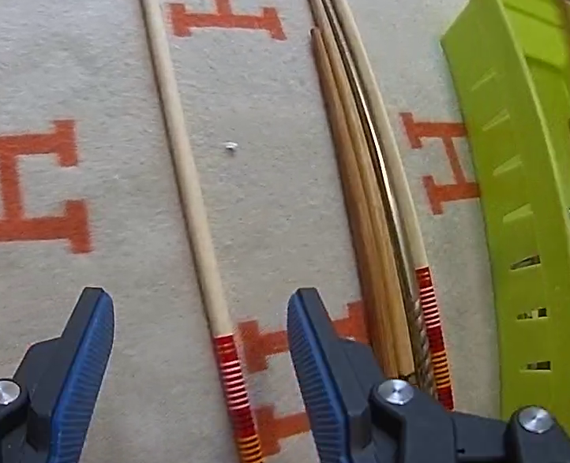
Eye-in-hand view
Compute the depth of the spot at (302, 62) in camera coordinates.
Roughly 18.4 cm.
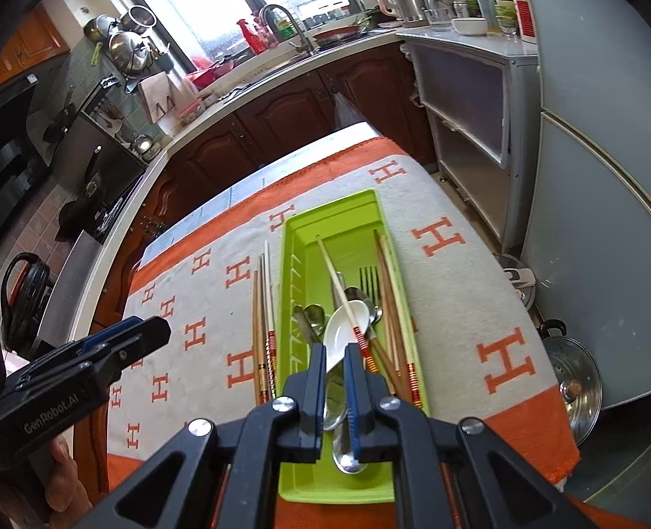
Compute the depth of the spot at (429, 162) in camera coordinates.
Roughly 121.2 cm.
